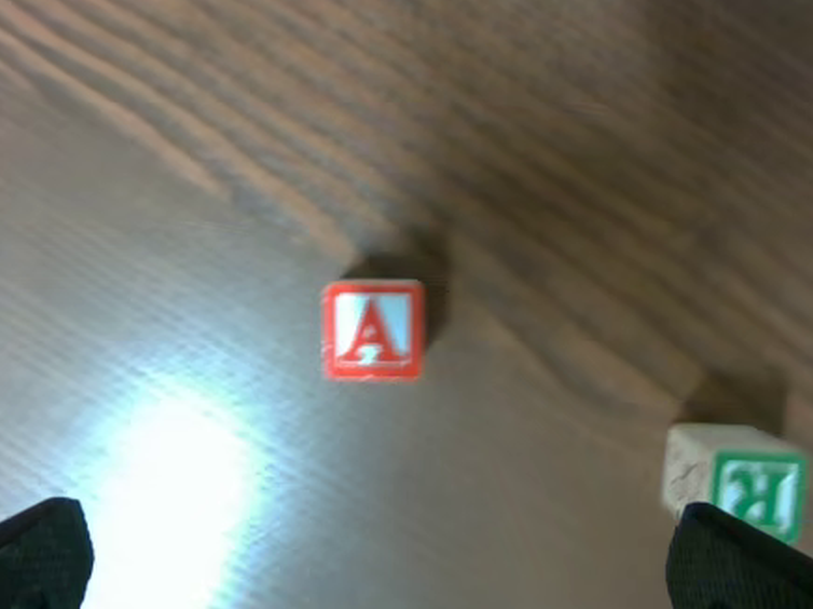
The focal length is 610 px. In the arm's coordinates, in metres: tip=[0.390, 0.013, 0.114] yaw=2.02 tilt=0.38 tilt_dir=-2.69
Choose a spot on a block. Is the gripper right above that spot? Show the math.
Block: at (735, 468)
Spot straight below the gripper: (371, 386)
Error right in the picture ≈ 0.113 m
Error up in the picture ≈ -0.019 m
Picture right, in the arm's axes = (cos(yaw), sin(yaw)) = (cos(2.02), sin(2.02)) = (-0.434, 0.901)
Picture up, in the arm's axes = (-sin(yaw), cos(yaw)) = (-0.901, -0.434)
Move = error right × picture right + error up × picture up = 0.113 × (-0.434, 0.901) + (-0.019) × (-0.901, -0.434) = (-0.032, 0.110) m
New position = tip + move = (0.390, 0.013) + (-0.032, 0.110) = (0.358, 0.123) m
Length of the move = √((-0.032)² + 0.110²) = 0.115 m
Lined up (within 0.02 m)? 0.115 ≥ 0.02, so no
